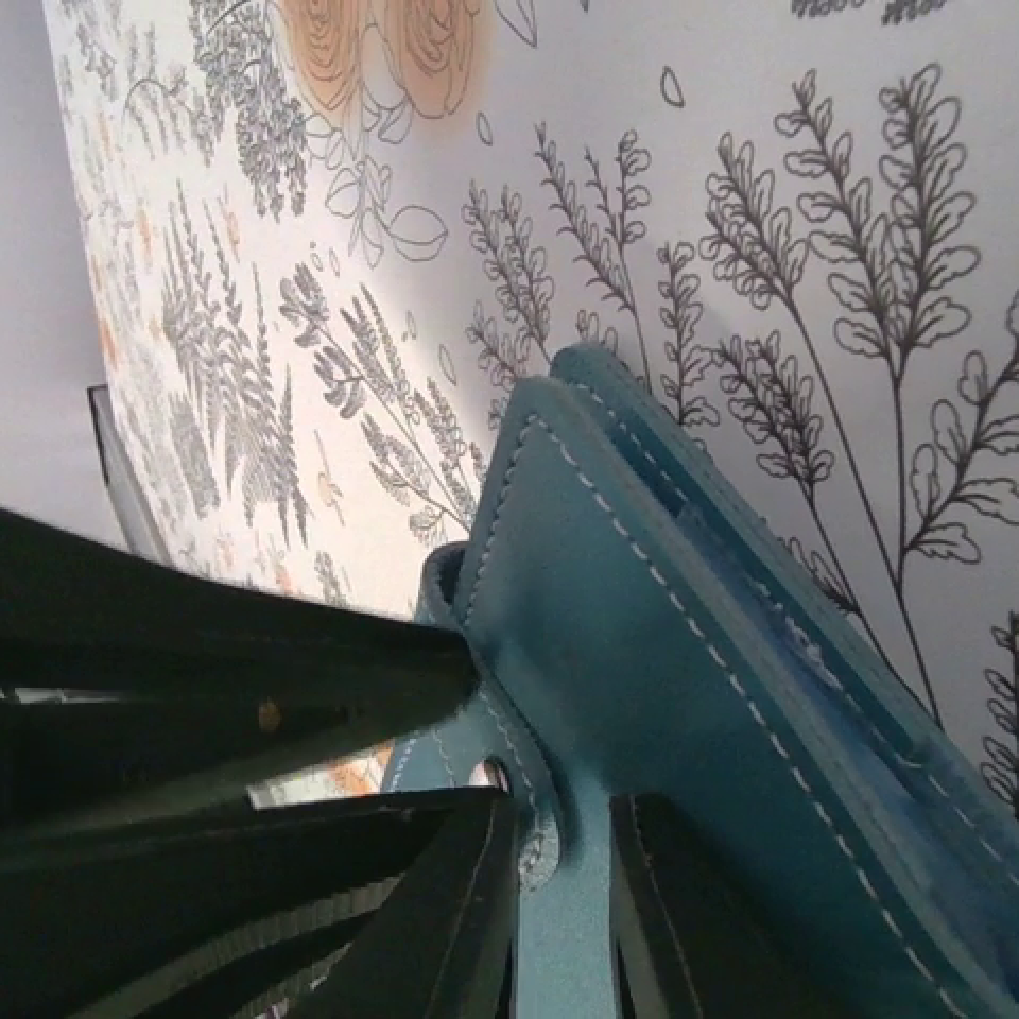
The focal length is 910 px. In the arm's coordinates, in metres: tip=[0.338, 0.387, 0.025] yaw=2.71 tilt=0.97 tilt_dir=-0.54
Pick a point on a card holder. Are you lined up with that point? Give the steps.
Card holder: at (684, 680)
Going straight down, the gripper lands at: (578, 841)
Gap right in the picture ~ 0.011 m
Gap up in the picture ~ 0.024 m
Picture right, in the arm's axes = (cos(yaw), sin(yaw)) = (cos(2.71), sin(2.71)) = (-0.908, 0.418)
Picture up, in the arm's axes = (-sin(yaw), cos(yaw)) = (-0.418, -0.908)
Move = gap right * picture right + gap up * picture up = 0.011 * (-0.908, 0.418) + 0.024 * (-0.418, -0.908) = (-0.020, -0.017) m
Goal = tip + move = (0.338, 0.387) + (-0.020, -0.017) = (0.318, 0.370) m
Distance to move = sqrt((-0.020)**2 + (-0.017)**2) = 0.026 m
Lined up (within 0.02 m)? 0.026 >= 0.02, so no
